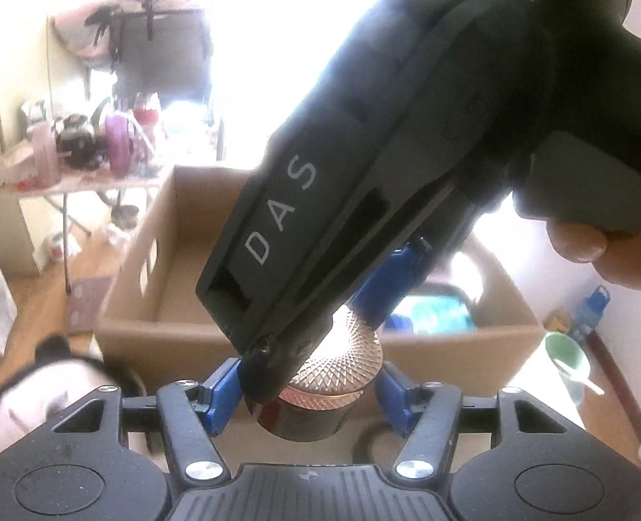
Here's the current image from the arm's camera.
Operator: If I'm looking through this camera, how far away is pixel (86, 286)?
Robot: 98.4 cm
Operator: Please report the distance between the lens and pixel (173, 77).
Robot: 112.8 cm
Operator: What's farther from the viewpoint: pixel (152, 35) or pixel (484, 480)?
Robot: Pixel (152, 35)
Operator: Pixel (107, 52) or pixel (129, 215): which one is nearer the camera?
Robot: Pixel (107, 52)
Operator: Checking: how far is pixel (456, 377) from my camera right now?
Robot: 27.1 cm
Operator: What is the distance between pixel (456, 377) and pixel (86, 286), measured point to point?
Robot: 113.4 cm
